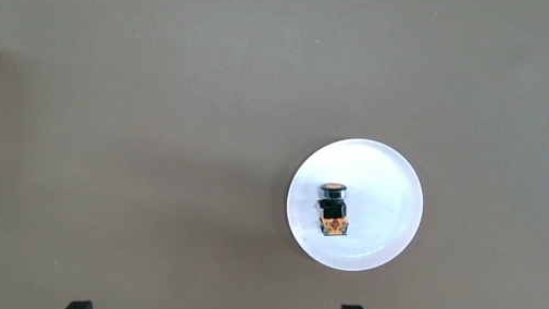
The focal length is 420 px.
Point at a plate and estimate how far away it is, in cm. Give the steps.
Location: (384, 200)
Edges: (287, 205), (422, 205)
Apparent size = 422 - 287 = 135 px
True size ≈ 18.5 cm
Distance = focal length * true size / apparent size = 420 * 18.5 / 135 = 57.6 cm
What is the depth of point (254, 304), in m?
0.617
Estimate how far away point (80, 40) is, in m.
0.573
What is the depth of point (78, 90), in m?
0.582
